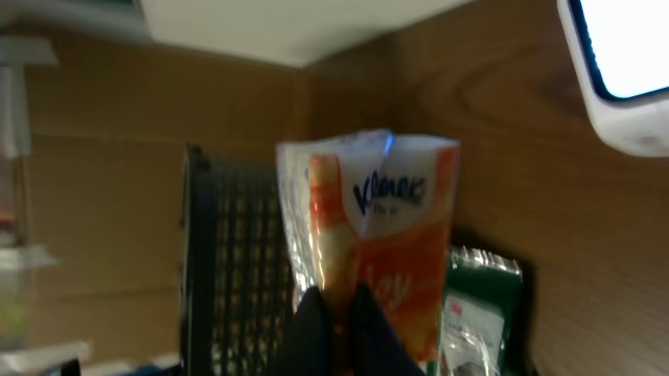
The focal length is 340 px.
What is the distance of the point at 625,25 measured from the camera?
18.3 centimetres

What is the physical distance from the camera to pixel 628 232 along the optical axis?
0.244 m

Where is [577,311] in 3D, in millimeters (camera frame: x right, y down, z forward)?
(201, 102, 274)

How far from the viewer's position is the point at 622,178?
0.248 metres

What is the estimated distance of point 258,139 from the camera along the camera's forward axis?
0.907 m

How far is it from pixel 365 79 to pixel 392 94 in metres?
0.094

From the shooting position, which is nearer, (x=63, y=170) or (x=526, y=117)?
(x=526, y=117)

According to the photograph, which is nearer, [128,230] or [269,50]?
[269,50]

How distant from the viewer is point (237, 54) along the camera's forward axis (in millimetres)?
825

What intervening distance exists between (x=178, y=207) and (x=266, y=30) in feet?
1.616

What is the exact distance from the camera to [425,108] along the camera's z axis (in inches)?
17.39

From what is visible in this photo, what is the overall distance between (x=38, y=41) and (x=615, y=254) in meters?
0.981

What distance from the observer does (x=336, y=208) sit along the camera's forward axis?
8.6 centimetres

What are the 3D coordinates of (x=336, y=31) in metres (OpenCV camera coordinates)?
(0.008, -0.260, 0.567)

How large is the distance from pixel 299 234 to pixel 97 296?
0.938 meters

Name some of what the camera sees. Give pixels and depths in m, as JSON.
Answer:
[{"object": "tissue pack", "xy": [366, 230], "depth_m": 0.090}]

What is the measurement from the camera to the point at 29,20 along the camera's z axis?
0.673 m

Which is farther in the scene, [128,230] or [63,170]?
[128,230]
